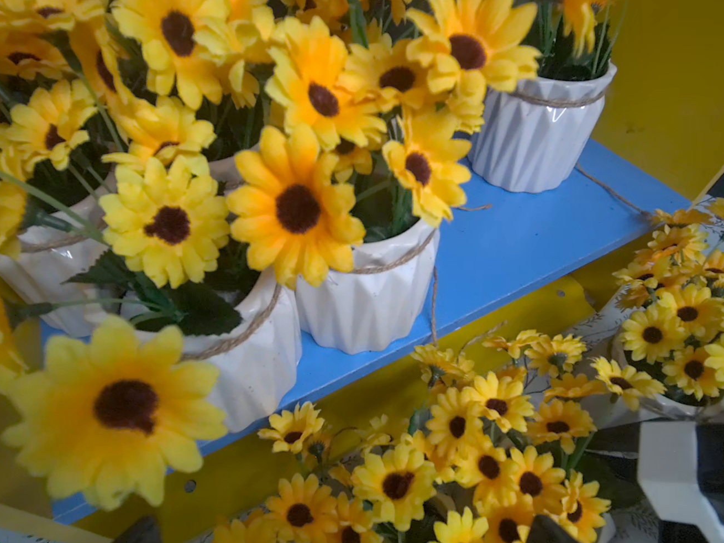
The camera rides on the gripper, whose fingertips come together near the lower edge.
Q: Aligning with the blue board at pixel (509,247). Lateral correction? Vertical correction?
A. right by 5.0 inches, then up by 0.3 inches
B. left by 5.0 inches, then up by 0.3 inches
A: A. right by 5.0 inches, then up by 0.3 inches
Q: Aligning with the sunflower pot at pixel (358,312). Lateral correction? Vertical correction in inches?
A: right by 0.3 inches, then up by 0.2 inches
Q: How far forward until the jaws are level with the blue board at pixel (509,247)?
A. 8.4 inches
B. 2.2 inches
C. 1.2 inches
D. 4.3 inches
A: A. 8.4 inches
